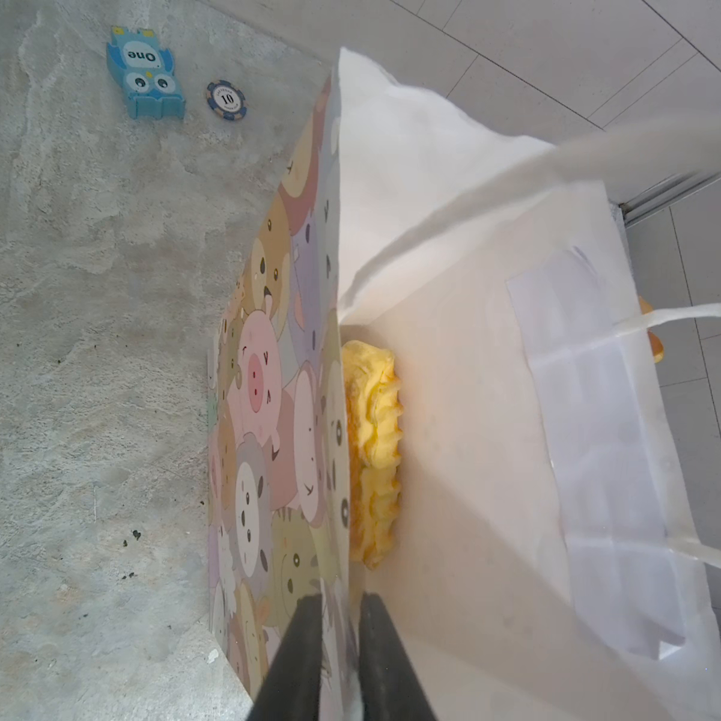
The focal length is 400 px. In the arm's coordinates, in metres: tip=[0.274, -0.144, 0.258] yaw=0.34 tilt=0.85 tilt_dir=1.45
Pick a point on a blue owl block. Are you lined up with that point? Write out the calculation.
Blue owl block: pixel (141, 63)
Spot straight below the gripper: (277, 579)
Gap right in the image ~ -0.078 m
Gap up in the image ~ 0.365 m
Image right, in the arm's axes = (cos(yaw), sin(yaw)) = (cos(0.34), sin(0.34)) = (0.943, 0.333)
Image up, in the arm's axes = (-sin(yaw), cos(yaw)) = (-0.333, 0.943)
Move = gap right * image right + gap up * image up = -0.078 * (0.943, 0.333) + 0.365 * (-0.333, 0.943) = (-0.195, 0.318) m
Goal = tip + move = (0.274, -0.144) + (-0.195, 0.318) = (0.079, 0.174) m
Length of the move = sqrt((-0.195)**2 + 0.318**2) = 0.373 m
Lined up (within 0.02 m)? 0.373 >= 0.02, so no
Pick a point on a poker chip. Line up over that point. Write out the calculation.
Poker chip: pixel (225, 98)
Spot straight below the gripper: (277, 579)
Gap right in the image ~ -0.005 m
Gap up in the image ~ 0.379 m
Image right, in the arm's axes = (cos(yaw), sin(yaw)) = (cos(0.34), sin(0.34)) = (0.943, 0.333)
Image up, in the arm's axes = (-sin(yaw), cos(yaw)) = (-0.333, 0.943)
Move = gap right * image right + gap up * image up = -0.005 * (0.943, 0.333) + 0.379 * (-0.333, 0.943) = (-0.131, 0.356) m
Goal = tip + move = (0.274, -0.144) + (-0.131, 0.356) = (0.143, 0.212) m
Length of the move = sqrt((-0.131)**2 + 0.356**2) = 0.379 m
Lined up already (within 0.02 m)? 0.379 >= 0.02, so no
